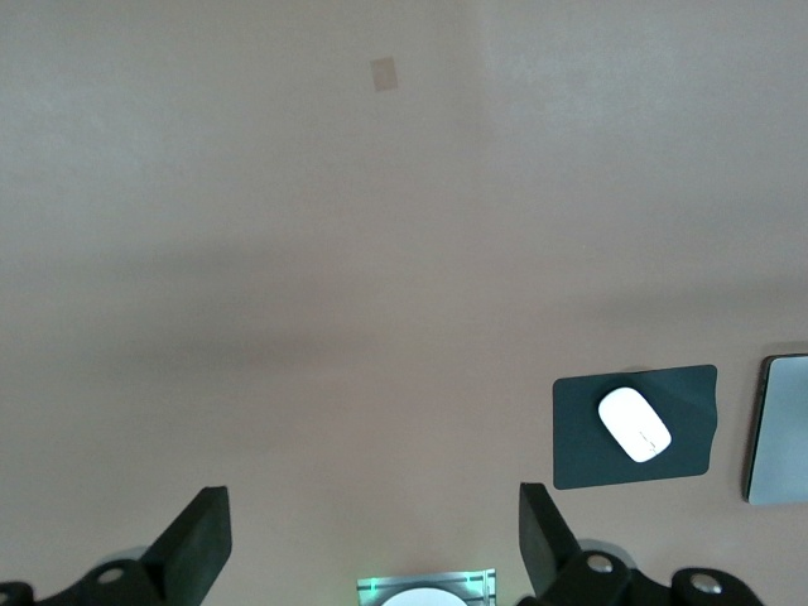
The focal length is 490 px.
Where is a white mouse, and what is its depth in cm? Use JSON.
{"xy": [626, 413], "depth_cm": 58.9}
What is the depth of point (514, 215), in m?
0.54
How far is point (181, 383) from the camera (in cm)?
58.2
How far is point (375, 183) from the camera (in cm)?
52.2
